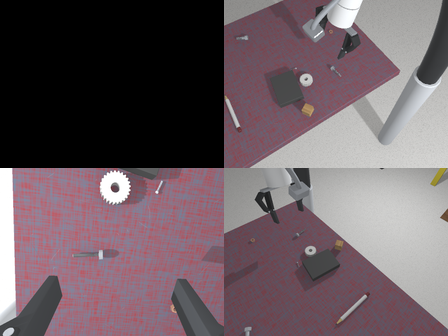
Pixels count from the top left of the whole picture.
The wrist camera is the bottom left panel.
(1) Is it the nut @ 172,309 or the gear @ 117,182 that's closer to the camera?
Solution: The gear
(2) Which object has the greater depth, the bolt @ 158,188 or the spot at 162,317?
Solution: The spot at 162,317
(3) Guess how far the spot at 4,320 is from the lens.
Solution: ~31.0 centimeters
(4) From this vantage point, how far off is the spot at 117,246?
Solution: ~21.9 centimeters
(5) The spot at 197,244 is how far from the camera?
Solution: ~22.9 centimeters
(6) Distance of the spot at 29,270 from the lens?
Solution: ~21.7 centimeters
(7) If I'm looking through this camera, how far away is the spot at 192,257?
Solution: ~23.3 centimeters
(8) The spot at 57,212 is less than 34 centimeters from camera, true?
Solution: Yes
